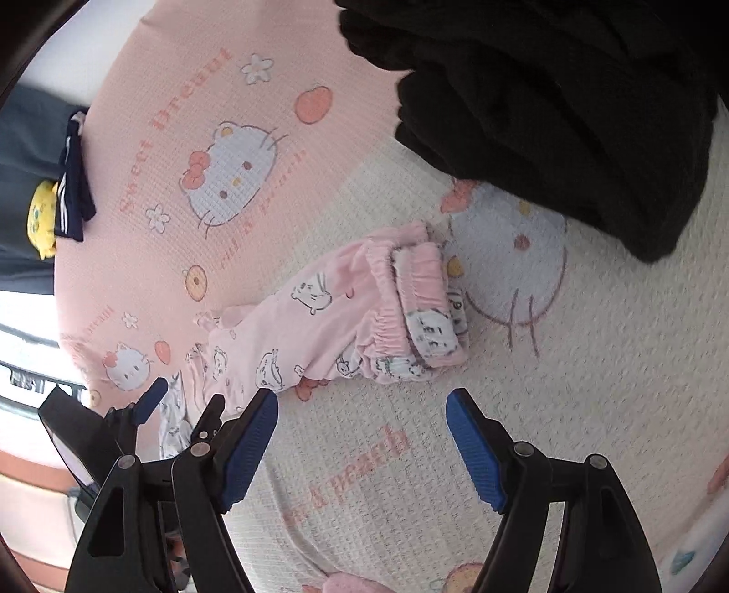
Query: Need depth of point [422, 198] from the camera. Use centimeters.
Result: 18.4 cm
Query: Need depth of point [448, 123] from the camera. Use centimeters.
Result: 11.8 cm
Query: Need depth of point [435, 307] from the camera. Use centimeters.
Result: 11.5 cm
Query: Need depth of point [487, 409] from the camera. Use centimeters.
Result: 12.9 cm
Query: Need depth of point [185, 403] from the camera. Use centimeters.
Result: 42.8 cm
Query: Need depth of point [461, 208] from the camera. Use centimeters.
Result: 16.3 cm
